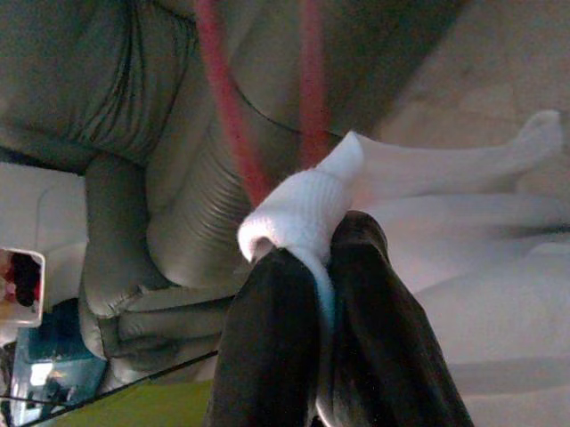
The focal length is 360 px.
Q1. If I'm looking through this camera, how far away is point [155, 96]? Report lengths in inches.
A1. 41.4

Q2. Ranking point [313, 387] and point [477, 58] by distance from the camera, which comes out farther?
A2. point [477, 58]

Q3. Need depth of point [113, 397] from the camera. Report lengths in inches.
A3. 31.3

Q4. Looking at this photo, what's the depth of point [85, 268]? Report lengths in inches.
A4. 40.5

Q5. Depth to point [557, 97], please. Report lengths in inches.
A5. 26.7

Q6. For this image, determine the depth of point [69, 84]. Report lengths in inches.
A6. 39.5

